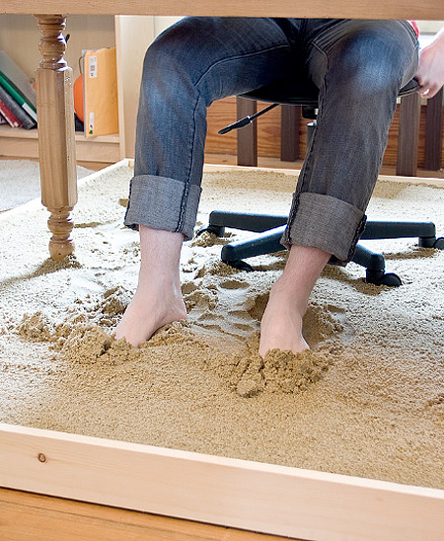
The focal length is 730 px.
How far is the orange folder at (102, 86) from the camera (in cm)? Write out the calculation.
Endpoints: (99, 48), (101, 136)
True size ≈ 33.7 cm
Apparent size = √((101 − 99)² + (136 − 48)²) = 88 px
Distance from the camera = focal length × true size / apparent size = 730 × 33.7 / 88 = 279.6 cm
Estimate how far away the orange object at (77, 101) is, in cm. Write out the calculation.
Endpoints: (81, 74), (81, 122)
True size ≈ 19.4 cm
Apparent size = 122 − 74 = 48 px
Distance from the camera = focal length × true size / apparent size = 730 × 19.4 / 48 = 295.0 cm
